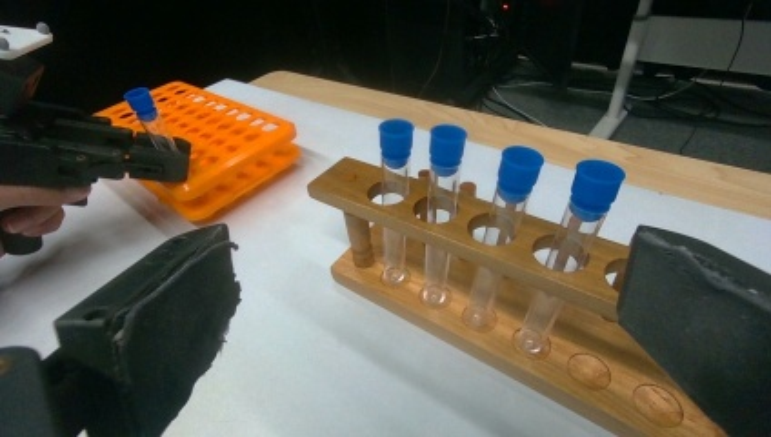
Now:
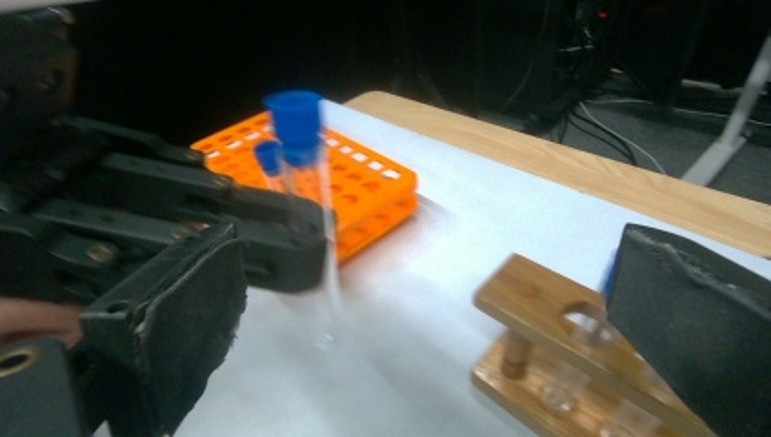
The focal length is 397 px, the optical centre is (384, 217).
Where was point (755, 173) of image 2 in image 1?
[635, 141]
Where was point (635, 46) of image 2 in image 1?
[534, 33]
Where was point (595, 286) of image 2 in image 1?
hidden
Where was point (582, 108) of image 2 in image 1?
[495, 92]
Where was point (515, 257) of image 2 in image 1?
[344, 159]
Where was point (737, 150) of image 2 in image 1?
[621, 121]
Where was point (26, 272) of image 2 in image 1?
moved
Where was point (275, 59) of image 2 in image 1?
[186, 51]
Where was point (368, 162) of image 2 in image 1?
[252, 120]
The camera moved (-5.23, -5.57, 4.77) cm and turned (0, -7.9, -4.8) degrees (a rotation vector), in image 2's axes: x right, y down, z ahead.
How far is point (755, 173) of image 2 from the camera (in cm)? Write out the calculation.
In image 1: (635, 141)
Lens distortion: small
Corrected for the turn = (635, 141) rotated by (0, 7.9, 4.8) degrees = (726, 159)
Shift in x = 726 - 755 = -29 px
Pixels from centre = 726 - 384 = 342 px
Depth = (focal length · move right - pixels from centre · move ahead) / shift = (397 · (-5.23) - 342 · 4.77) / (-29) = (-2076.31 - 1631.34) / (-29) = -3707.65 / (-29) = 127.9 cm
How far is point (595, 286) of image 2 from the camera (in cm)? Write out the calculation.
In image 1: hidden, so can't triangulate
Depth ≈ 27.7 cm
